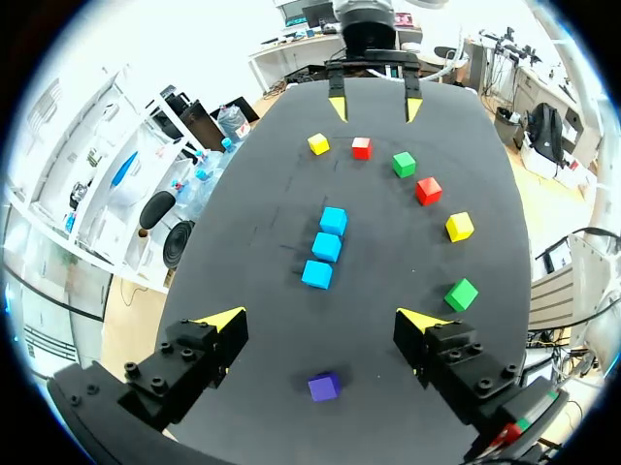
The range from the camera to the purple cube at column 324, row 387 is 19.8 centimetres.
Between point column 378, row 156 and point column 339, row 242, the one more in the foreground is point column 339, row 242.
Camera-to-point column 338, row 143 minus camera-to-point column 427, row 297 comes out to 16.5 centimetres.
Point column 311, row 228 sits 33.2 centimetres from the camera.
